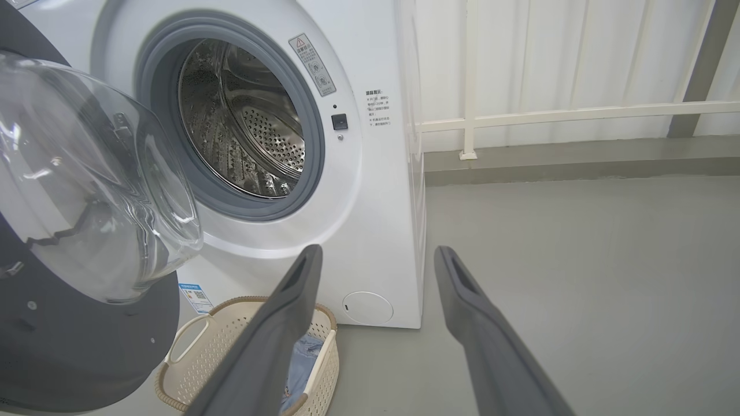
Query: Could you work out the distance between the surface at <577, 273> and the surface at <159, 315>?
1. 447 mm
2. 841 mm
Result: 2. 841 mm
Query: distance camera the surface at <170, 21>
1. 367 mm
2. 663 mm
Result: 1. 367 mm
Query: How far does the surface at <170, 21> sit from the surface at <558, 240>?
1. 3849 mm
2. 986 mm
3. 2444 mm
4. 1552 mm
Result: 2. 986 mm
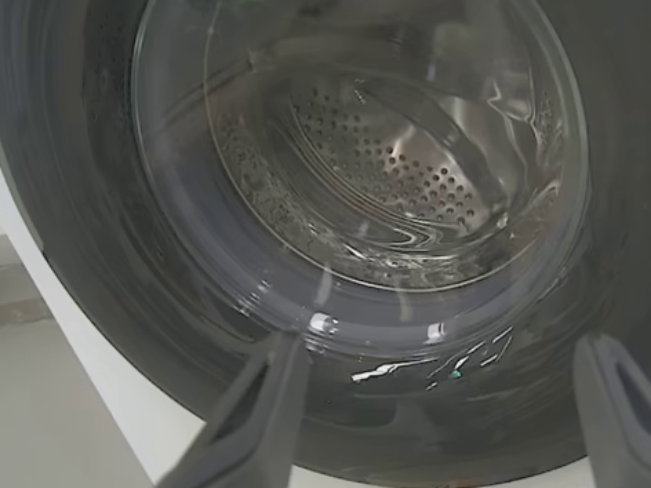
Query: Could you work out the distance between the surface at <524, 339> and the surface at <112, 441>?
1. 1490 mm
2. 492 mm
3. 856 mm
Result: 3. 856 mm
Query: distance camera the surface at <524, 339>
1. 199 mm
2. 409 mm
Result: 2. 409 mm
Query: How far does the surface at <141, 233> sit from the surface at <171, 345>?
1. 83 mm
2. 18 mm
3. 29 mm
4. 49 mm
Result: 1. 83 mm
